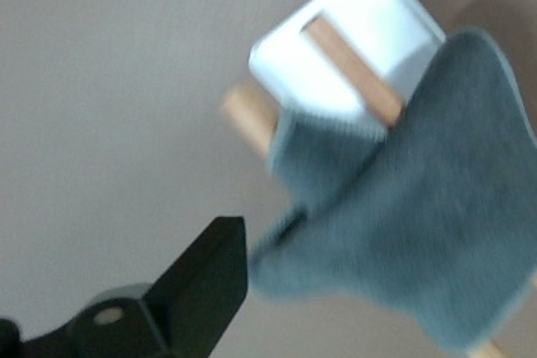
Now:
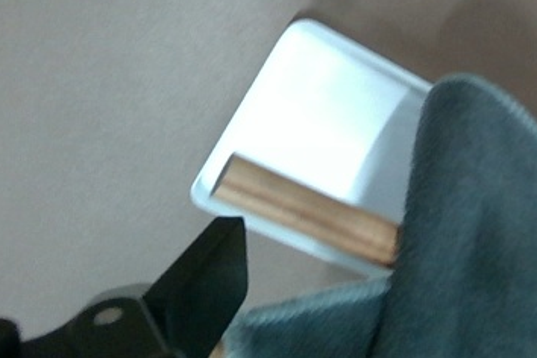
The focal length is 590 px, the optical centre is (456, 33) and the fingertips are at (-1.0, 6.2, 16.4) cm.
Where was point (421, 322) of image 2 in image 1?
[404, 160]
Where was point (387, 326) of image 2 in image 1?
[379, 158]
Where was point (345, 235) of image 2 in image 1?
[372, 91]
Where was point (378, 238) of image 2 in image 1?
[391, 102]
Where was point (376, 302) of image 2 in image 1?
[375, 144]
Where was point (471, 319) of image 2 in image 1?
[433, 176]
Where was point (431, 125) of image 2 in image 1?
[448, 50]
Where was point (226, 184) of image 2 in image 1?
[309, 31]
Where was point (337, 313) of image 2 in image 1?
[350, 137]
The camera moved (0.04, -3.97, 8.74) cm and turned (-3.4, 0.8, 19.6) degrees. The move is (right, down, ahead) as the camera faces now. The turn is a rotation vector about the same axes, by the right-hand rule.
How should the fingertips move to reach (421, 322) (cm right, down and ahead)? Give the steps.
Same point in image 1: (404, 160)
Lens distortion: small
Without the rotation = (404, 160) rotated by (3.4, -0.8, -19.6) degrees = (436, 136)
Shift in y = 136 − 322 = -186 px
Pixels from centre = 136 − 33 = 103 px
Depth = (focal length × move down − pixels from centre × move ahead) ÷ shift = (590 × (-3.97) − 103 × 8.74) ÷ (-186) = (-2342.3 − 900.22) ÷ (-186) = -3242.52 ÷ (-186) = 17.4 cm
Right of the camera = (x − centre x) × depth ÷ focal length = (421 − 456) × 17.4 ÷ 590 = -1.0 cm
Down from the camera = (y − centre y) × depth ÷ focal length = (322 − 33) × 17.4 ÷ 590 = 8.5 cm
Offset = (right, down, depth) − fingertips = (-1.0, 8.5, 17.4) − (-1.0, 6.2, 16.4) = (0.0, 2.3, 1.0) cm
Would closing now pinch that exact spot? no
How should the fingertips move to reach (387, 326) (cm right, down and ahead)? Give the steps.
Same point in image 1: (379, 158)
Lens distortion: small
Without the rotation = (379, 158) rotated by (3.4, -0.8, -19.6) degrees = (412, 142)
Shift in y = 142 − 326 = -184 px
Pixels from centre = 142 − 33 = 109 px
Depth = (focal length × move down − pixels from centre × move ahead) ÷ shift = (590 × (-3.97) − 109 × 8.74) ÷ (-184) = (-2342.3 − 952.66) ÷ (-184) = -3294.96 ÷ (-184) = 17.9 cm
Right of the camera = (x − centre x) × depth ÷ focal length = (387 − 456) × 17.9 ÷ 590 = -2.1 cm
Down from the camera = (y − centre y) × depth ÷ focal length = (326 − 33) × 17.9 ÷ 590 = 8.9 cm
Offset = (right, down, depth) − fingertips = (-2.1, 8.9, 17.9) − (-1.0, 6.2, 16.4) = (-1.1, 2.7, 1.5) cm
Would closing now pinch that exact spot? no
